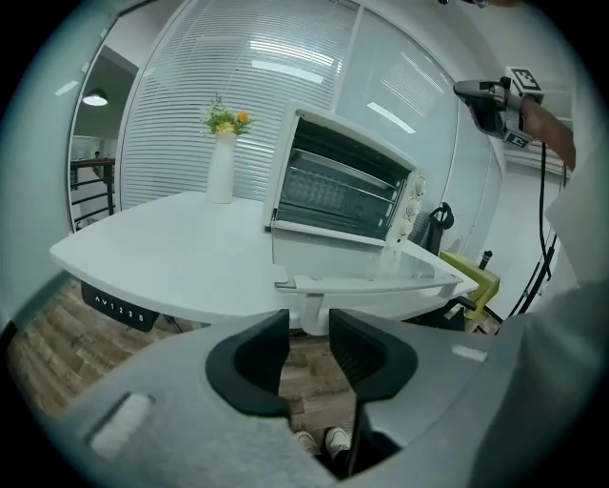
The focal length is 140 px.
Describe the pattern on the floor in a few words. Brown wood-plank pattern
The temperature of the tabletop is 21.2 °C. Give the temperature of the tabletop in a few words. 21.2 °C
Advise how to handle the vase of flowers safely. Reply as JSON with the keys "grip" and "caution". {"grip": "Hold it gently but firmly around the body and keep it upright", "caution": "It is tall and narrow, so move it slowly to avoid tipping it"}
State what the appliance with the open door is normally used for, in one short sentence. It is used for baking, toasting or heating food.
Point <389, 123> or point <368, 195>, which one's closer? Use a full sentence. Between point <368, 195> and point <389, 123>, the one more in the foreground is point <368, 195>.
